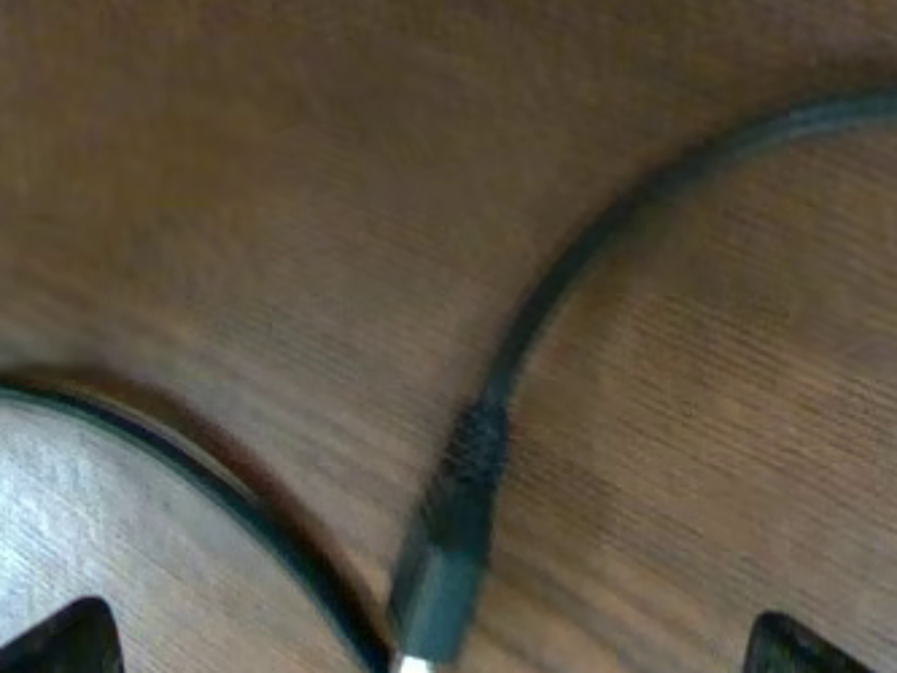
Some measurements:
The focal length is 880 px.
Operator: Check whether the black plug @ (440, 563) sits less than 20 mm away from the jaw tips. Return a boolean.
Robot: False
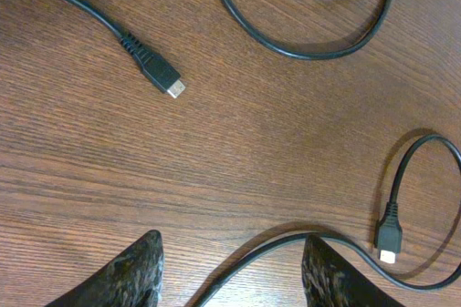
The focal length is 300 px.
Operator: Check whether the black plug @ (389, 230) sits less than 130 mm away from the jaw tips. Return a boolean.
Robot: False
